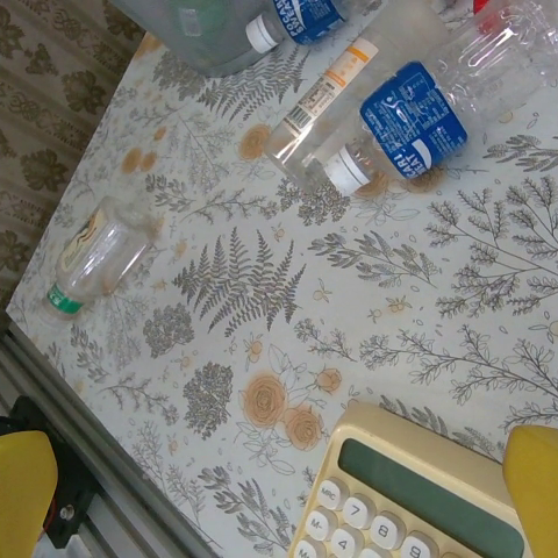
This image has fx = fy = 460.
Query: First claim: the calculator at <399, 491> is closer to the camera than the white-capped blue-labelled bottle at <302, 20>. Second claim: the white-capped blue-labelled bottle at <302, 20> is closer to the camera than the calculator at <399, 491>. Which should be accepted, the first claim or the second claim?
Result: The first claim.
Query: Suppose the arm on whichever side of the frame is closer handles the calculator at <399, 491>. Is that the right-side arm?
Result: Yes.
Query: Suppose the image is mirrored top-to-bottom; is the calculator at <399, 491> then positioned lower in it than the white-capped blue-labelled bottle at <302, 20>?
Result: No.
